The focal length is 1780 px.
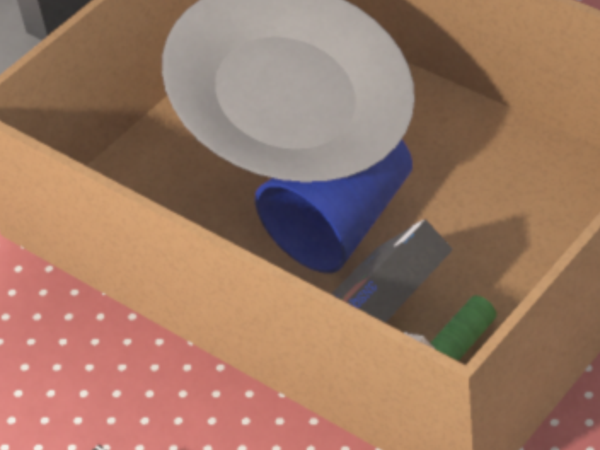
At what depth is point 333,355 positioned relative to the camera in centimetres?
104.6

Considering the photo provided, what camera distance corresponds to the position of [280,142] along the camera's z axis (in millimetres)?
1157

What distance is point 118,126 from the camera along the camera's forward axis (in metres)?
1.291

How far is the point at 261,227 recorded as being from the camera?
1220mm

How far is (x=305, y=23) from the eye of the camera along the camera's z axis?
1.213m

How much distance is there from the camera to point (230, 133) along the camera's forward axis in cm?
114.7

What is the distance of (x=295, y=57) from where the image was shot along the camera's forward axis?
120.1cm
